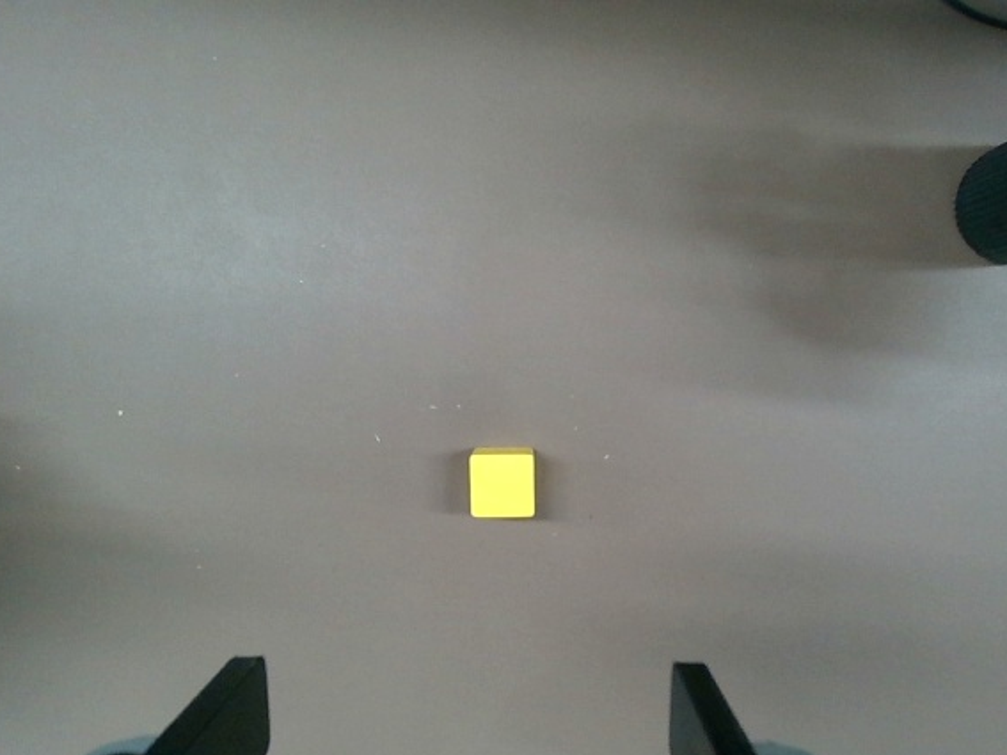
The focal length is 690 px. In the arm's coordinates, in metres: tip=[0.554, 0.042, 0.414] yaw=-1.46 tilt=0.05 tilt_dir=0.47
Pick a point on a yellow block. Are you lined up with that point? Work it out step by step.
Yellow block: at (503, 471)
Spot straight below the gripper: (512, 473)
Offset right in the image ≈ -0.007 m
Offset up in the image ≈ 0.002 m
Image right, in the arm's axes = (cos(yaw), sin(yaw)) = (cos(-1.46), sin(-1.46)) = (0.111, -0.994)
Image up, in the arm's axes = (-sin(yaw), cos(yaw)) = (0.994, 0.111)
Move = offset right * image right + offset up * image up = -0.007 * (0.111, -0.994) + 0.002 * (0.994, 0.111) = (0.001, 0.007) m
Goal = tip + move = (0.554, 0.042) + (0.001, 0.007) = (0.555, 0.049) m
Length of the move = sqrt(0.001^2 + 0.007^2) = 0.007 m
Lined up (within 0.02 m)? 0.007 < 0.02, so yes
